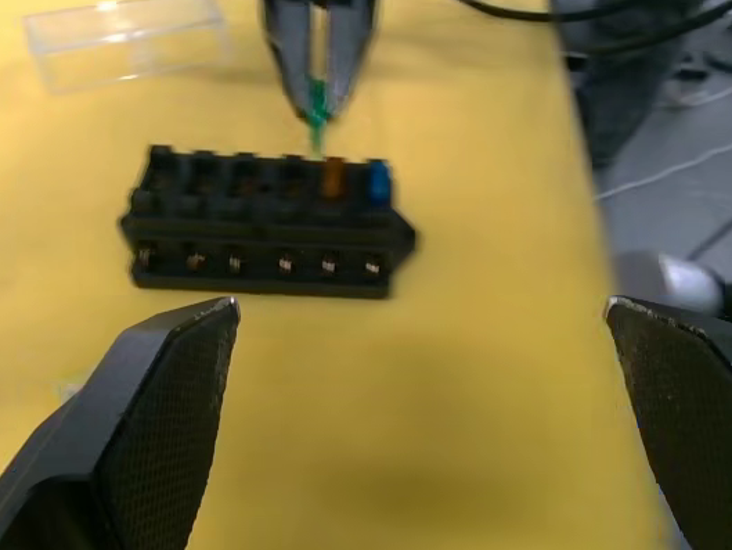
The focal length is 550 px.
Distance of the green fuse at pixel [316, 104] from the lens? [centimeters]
15.5 centimeters
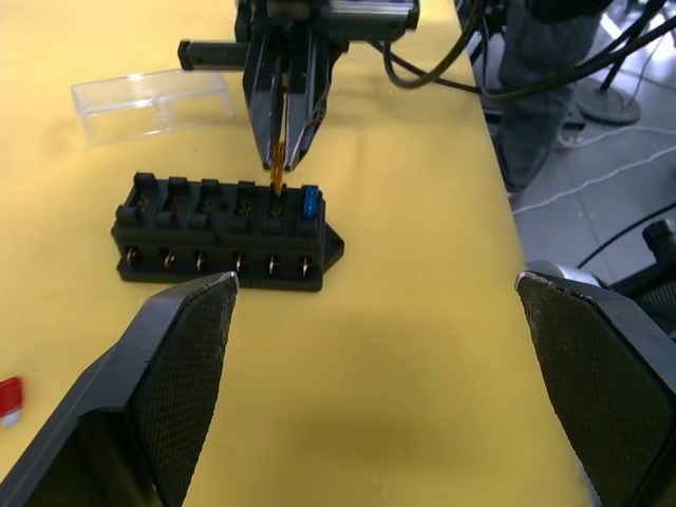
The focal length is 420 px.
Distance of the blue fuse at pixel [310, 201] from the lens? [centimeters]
18.3 centimeters
